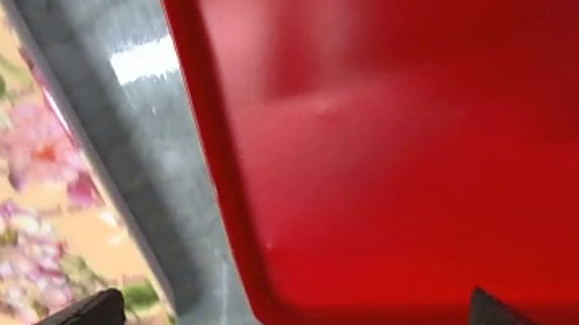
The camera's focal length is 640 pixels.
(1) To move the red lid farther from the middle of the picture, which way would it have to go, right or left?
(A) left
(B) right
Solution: B
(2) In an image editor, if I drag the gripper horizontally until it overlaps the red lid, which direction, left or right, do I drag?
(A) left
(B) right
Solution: B
